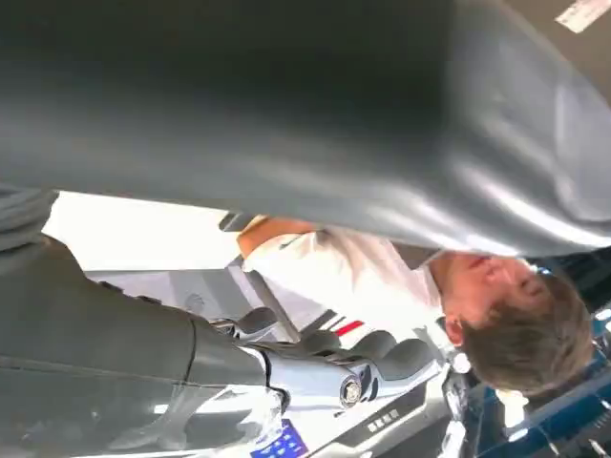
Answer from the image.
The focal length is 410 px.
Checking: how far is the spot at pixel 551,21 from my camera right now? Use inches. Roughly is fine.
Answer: 17
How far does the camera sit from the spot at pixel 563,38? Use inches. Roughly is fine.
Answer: 17
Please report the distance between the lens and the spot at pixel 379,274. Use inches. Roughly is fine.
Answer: 29
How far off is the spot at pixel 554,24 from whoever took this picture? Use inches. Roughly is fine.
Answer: 17
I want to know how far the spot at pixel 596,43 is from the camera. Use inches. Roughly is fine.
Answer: 16
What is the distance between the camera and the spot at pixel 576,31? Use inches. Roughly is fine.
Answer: 17
